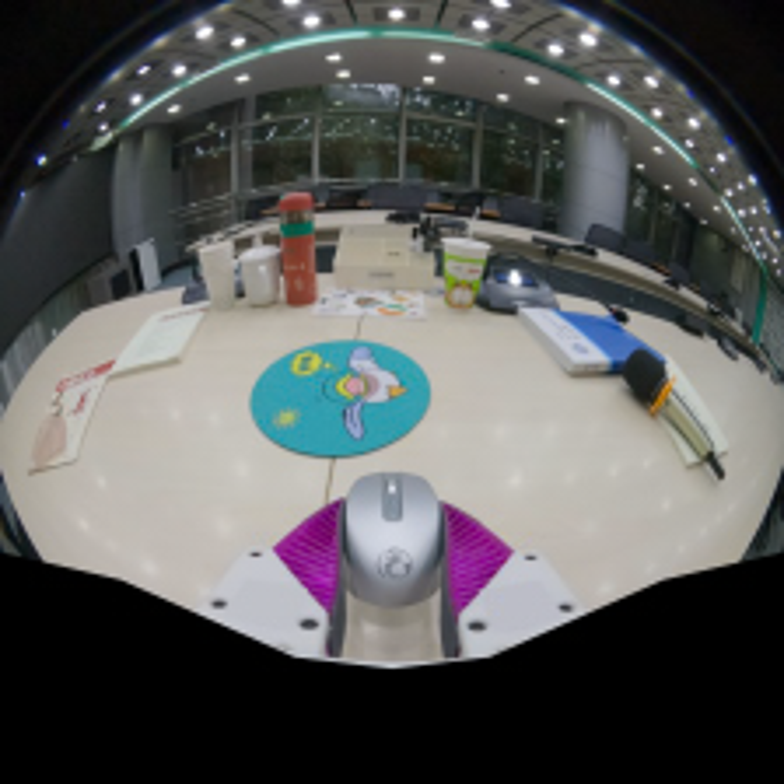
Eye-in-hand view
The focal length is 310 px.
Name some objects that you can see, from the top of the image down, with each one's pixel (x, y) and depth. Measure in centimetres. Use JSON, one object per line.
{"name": "black microphone", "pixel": [554, 250], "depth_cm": 147.6}
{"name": "green and white paper cup", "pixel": [463, 257], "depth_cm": 48.8}
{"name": "red thermos bottle", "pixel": [299, 260], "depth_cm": 51.3}
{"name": "white mug", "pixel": [215, 260], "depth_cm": 49.4}
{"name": "white mug", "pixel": [260, 267], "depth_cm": 50.3}
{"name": "sticker sheet", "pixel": [337, 302], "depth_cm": 58.0}
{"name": "white notepad", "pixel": [166, 337], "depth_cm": 45.6}
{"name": "blue and white box", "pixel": [579, 341], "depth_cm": 45.5}
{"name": "round teal mouse pad", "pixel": [348, 397], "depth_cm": 35.4}

